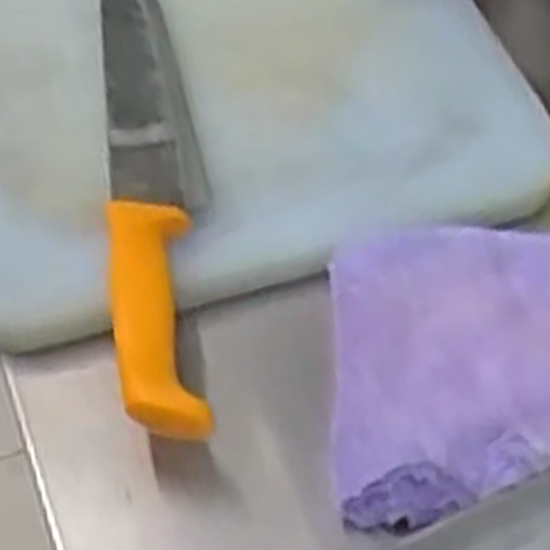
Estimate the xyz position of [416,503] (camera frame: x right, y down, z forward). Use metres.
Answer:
(0.065, 0.105, 0.601)

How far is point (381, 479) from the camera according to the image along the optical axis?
1.948ft

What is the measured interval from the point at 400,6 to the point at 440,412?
0.935 ft

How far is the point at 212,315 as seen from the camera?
68.0 cm

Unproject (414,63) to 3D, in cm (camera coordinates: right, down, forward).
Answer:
(8.0, -12.0, 76.7)

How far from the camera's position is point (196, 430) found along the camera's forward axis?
1.955 ft

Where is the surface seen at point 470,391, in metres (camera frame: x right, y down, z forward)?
(0.093, 0.056, 0.627)

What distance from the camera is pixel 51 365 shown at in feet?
2.19

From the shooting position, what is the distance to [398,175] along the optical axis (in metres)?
0.73

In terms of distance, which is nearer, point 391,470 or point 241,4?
point 391,470

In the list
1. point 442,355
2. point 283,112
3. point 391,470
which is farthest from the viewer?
point 283,112

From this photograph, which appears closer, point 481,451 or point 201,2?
point 481,451

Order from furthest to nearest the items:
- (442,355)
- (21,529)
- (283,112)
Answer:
(21,529)
(283,112)
(442,355)

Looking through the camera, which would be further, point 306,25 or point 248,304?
point 306,25

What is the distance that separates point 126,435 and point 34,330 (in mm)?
82

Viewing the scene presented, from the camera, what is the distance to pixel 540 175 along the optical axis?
2.411 feet

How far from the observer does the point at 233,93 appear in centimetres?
74.6

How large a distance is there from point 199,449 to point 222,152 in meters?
0.17

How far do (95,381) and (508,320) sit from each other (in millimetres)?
209

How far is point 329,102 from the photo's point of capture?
0.74 metres

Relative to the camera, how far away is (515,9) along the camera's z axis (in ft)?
3.10

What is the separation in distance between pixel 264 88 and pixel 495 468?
0.866ft

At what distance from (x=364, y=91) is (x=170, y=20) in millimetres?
123
